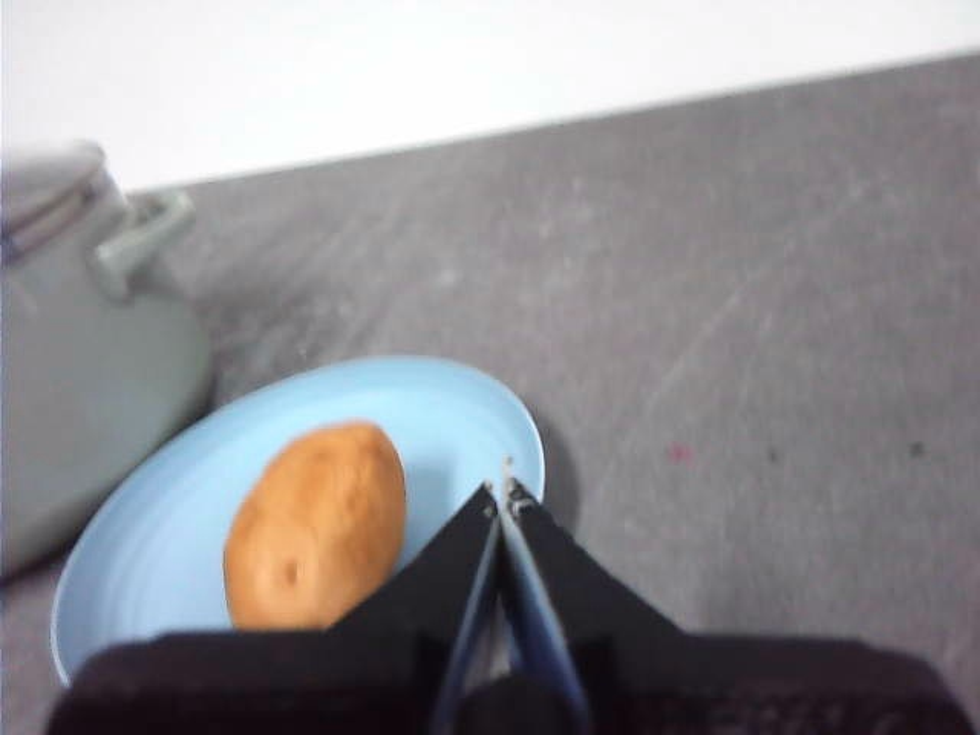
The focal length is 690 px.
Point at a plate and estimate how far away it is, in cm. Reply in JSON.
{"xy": [141, 578], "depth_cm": 29.5}
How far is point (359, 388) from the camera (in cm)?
36.2
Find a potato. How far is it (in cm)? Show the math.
Pixel: (314, 539)
Edge pixels: (233, 525), (403, 525)
Size in pixels = 403 − 233 = 170 px
Real size ≈ 6.0 cm
Distance from the camera = focal length × real size ÷ size in pixels = 690 × 6.0 ÷ 170 = 24.4 cm
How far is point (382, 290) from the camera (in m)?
0.49
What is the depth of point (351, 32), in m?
0.73
